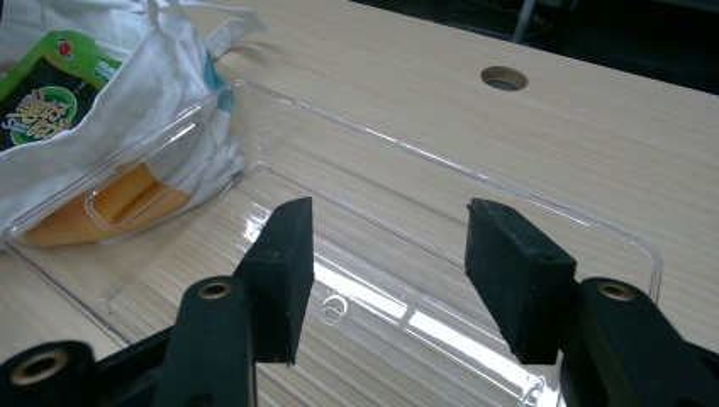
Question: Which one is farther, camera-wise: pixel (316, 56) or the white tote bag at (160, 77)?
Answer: Pixel (316, 56).

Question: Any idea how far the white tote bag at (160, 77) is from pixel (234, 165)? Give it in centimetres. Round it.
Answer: About 8 cm.

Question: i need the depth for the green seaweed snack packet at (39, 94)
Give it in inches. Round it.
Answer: About 10 in.

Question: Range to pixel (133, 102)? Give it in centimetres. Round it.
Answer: About 20 cm.

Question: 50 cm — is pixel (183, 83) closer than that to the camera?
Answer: Yes.

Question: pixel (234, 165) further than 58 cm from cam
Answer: No.

